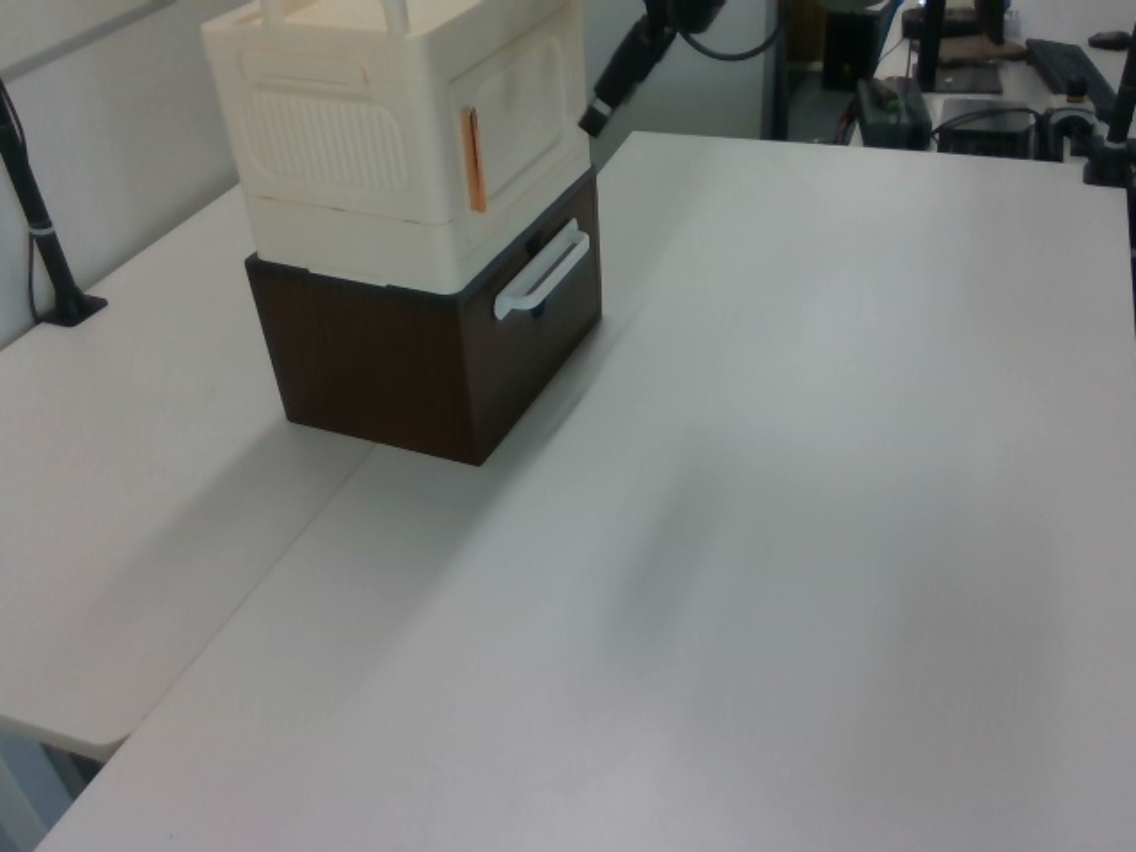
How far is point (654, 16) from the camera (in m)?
0.913
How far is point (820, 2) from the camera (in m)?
0.798
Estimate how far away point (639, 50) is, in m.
0.903
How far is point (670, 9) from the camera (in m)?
0.906
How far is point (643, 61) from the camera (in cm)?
90.6
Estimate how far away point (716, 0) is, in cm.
90.5
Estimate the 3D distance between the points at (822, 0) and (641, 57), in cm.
16.7
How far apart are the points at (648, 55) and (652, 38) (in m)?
0.032
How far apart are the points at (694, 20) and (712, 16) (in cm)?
2.0
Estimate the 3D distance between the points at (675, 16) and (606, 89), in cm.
8.2
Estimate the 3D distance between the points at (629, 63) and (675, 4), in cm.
6.0
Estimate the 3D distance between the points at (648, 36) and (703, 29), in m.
0.048
